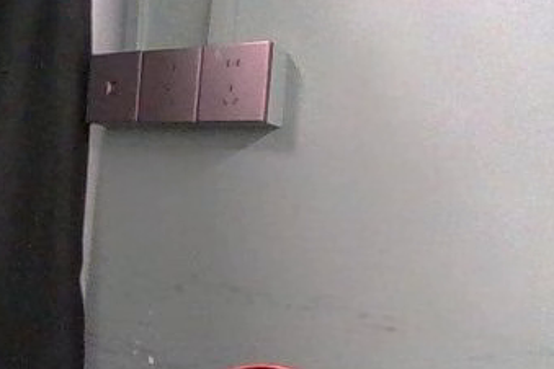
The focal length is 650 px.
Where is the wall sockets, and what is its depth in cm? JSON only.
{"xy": [183, 85], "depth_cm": 74.3}
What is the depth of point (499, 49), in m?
0.593
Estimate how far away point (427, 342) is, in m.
0.630
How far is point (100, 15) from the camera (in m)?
0.822
